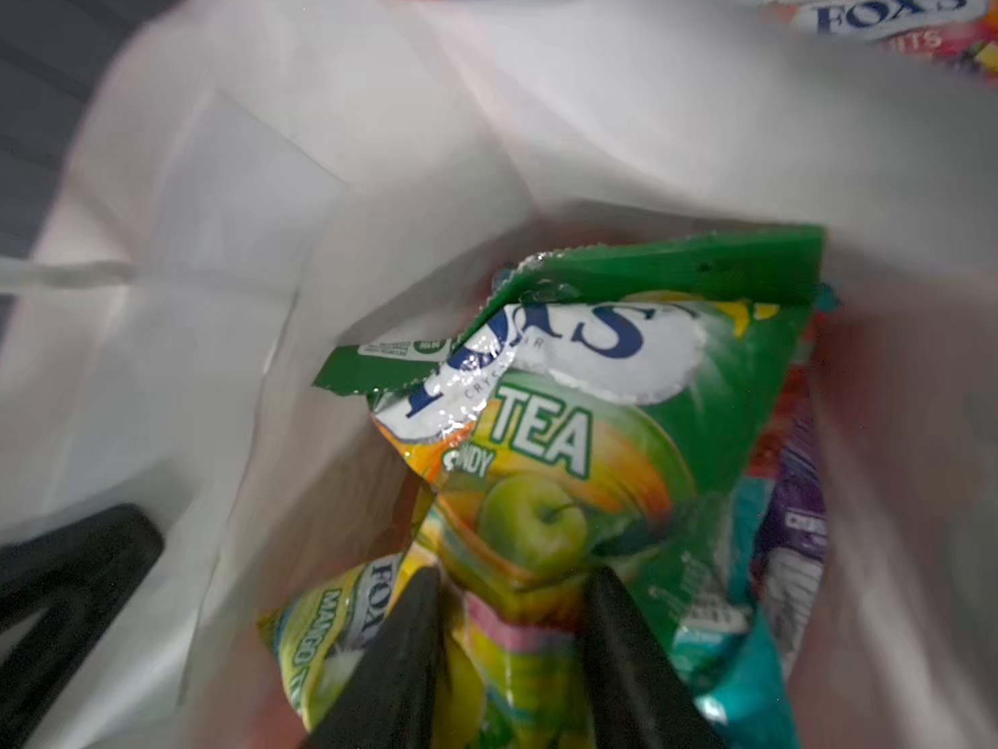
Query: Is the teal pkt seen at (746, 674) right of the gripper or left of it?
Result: right
